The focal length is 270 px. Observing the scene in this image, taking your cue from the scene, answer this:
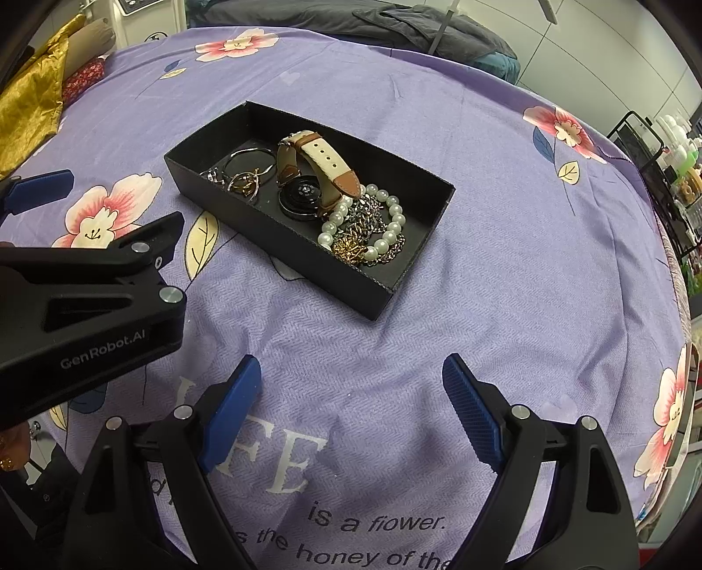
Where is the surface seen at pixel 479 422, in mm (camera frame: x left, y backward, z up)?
(-42, -72, -45)

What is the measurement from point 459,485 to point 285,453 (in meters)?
0.10

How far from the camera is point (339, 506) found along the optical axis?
0.349 ft

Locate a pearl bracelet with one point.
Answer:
(386, 237)

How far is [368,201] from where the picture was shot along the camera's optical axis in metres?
0.19

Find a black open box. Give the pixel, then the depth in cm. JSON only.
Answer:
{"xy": [303, 259], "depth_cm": 15.0}

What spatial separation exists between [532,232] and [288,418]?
243 millimetres

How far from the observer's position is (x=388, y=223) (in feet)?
0.63

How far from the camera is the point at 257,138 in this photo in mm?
222

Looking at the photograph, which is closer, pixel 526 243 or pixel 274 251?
pixel 274 251

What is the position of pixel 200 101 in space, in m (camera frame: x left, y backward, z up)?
(0.190, -0.245, 0.232)

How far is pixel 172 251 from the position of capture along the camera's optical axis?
9.5cm

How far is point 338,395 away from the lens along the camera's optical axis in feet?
0.45

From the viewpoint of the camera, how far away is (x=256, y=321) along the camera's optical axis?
0.495 ft

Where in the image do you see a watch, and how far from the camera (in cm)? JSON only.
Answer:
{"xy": [303, 193], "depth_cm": 18.6}

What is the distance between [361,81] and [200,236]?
292 millimetres

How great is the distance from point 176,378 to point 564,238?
343mm

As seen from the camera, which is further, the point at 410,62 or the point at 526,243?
the point at 410,62

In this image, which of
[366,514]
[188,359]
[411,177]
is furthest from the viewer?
[411,177]

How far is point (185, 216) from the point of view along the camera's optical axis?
0.589 feet
